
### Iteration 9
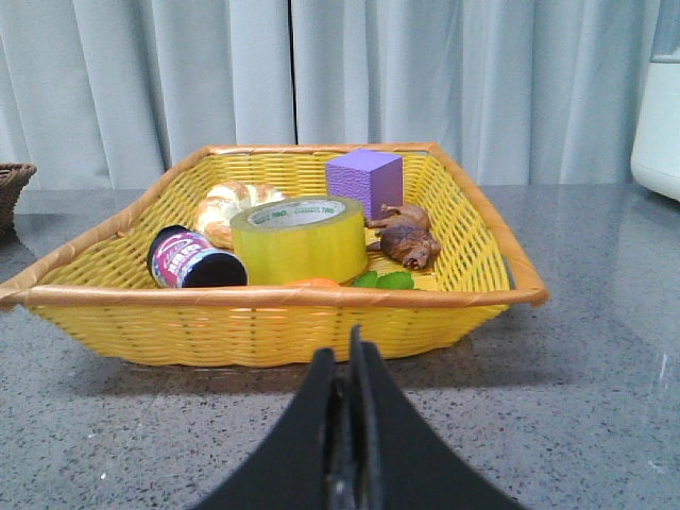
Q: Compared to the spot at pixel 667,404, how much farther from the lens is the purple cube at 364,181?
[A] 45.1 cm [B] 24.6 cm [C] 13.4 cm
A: B
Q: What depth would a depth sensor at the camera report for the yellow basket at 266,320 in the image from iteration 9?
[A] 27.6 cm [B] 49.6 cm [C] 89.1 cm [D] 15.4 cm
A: A
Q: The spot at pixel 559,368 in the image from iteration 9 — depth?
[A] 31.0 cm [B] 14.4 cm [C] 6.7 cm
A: A

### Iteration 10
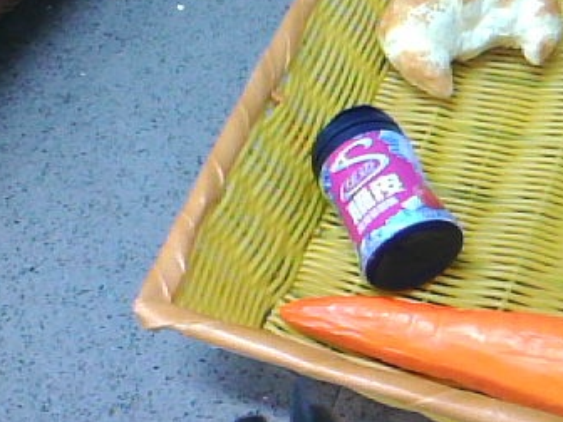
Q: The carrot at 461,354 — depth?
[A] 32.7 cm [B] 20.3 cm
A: A
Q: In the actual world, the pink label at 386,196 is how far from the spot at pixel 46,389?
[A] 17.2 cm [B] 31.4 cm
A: A
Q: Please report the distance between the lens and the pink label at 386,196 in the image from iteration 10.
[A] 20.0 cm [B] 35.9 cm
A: B
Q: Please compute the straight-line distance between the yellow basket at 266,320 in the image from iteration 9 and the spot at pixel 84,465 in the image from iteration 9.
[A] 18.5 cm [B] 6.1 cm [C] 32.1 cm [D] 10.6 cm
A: D

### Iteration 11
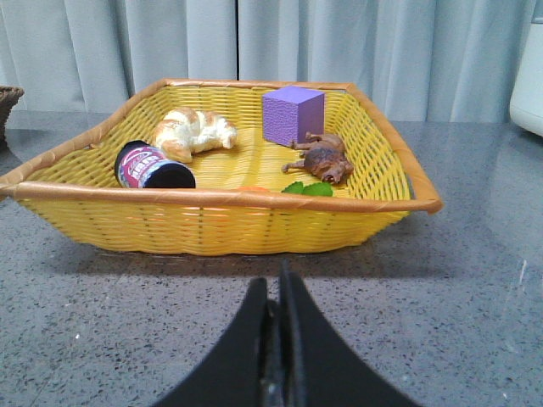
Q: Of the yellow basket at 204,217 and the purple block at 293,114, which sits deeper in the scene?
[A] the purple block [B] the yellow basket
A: A
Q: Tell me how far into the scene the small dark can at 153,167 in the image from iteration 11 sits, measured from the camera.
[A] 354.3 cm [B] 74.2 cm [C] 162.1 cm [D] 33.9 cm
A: D
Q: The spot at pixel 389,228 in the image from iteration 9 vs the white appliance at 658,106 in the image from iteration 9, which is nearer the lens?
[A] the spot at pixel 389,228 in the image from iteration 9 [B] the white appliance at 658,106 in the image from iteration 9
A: A
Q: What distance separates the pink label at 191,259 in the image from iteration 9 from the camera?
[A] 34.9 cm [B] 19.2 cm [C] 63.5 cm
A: A
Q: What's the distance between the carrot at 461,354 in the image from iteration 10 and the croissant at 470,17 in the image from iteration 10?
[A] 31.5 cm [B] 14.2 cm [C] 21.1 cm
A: C
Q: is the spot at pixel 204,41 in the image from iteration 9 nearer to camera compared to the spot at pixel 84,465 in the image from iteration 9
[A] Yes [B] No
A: B
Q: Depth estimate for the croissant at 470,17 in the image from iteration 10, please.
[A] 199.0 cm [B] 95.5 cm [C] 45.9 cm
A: C
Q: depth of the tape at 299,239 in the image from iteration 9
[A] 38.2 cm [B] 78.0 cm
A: A
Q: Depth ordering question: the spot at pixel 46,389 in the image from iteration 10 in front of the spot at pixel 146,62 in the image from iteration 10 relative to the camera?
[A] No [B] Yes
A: B
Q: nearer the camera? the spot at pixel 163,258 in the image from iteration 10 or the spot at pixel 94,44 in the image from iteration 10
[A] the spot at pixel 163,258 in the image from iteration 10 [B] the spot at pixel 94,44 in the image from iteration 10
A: A
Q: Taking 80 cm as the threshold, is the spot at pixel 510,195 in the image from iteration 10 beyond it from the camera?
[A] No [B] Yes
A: A
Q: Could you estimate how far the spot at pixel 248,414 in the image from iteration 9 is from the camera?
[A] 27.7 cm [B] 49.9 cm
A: A
